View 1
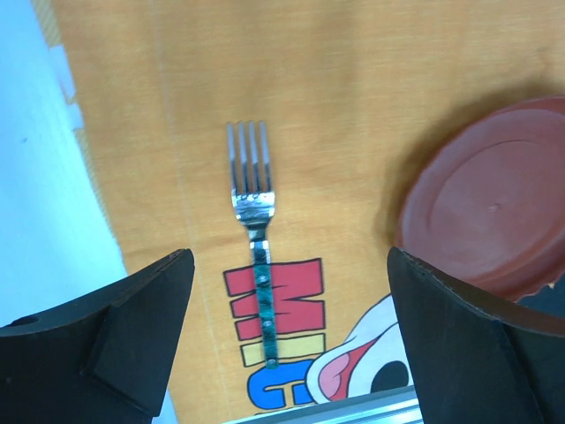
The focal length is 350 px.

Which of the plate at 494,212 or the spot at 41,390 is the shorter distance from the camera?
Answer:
The spot at 41,390.
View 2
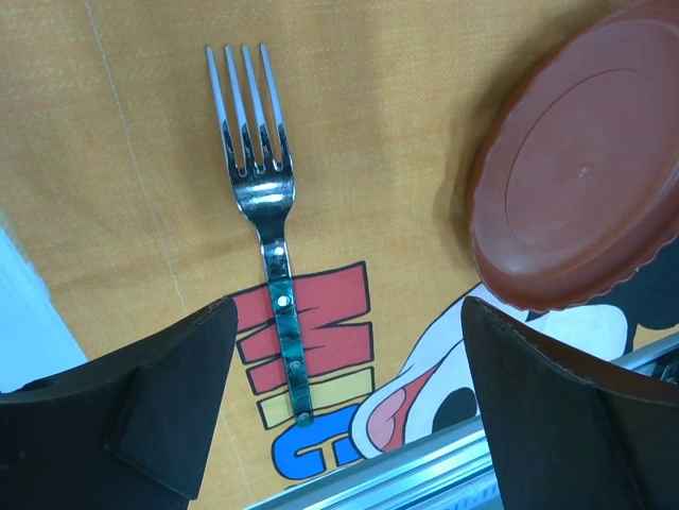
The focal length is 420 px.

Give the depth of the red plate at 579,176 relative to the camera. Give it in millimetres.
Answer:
Around 235 mm.
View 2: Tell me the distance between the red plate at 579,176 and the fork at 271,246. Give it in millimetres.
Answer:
Around 179 mm.
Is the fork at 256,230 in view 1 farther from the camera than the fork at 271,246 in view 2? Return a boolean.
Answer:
True
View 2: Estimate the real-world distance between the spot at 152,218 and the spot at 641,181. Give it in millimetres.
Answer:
Around 285 mm.
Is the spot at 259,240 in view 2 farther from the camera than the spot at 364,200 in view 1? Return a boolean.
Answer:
False
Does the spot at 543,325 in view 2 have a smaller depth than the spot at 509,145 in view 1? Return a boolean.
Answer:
False
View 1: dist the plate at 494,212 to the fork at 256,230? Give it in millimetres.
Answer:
Around 182 mm.
